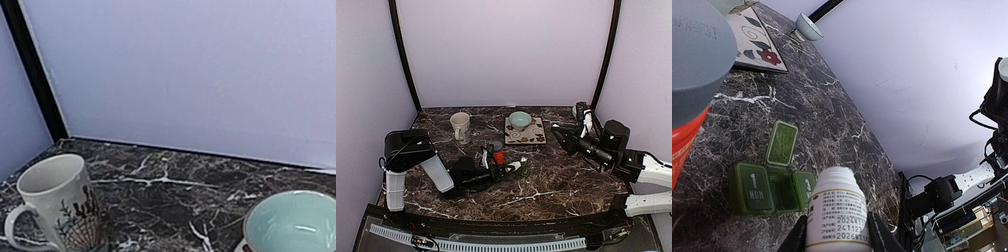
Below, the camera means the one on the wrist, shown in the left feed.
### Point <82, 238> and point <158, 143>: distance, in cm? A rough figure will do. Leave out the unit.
36

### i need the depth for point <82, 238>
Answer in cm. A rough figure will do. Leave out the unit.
52

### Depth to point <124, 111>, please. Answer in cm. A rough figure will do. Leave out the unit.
86

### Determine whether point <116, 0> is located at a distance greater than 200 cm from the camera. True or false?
false

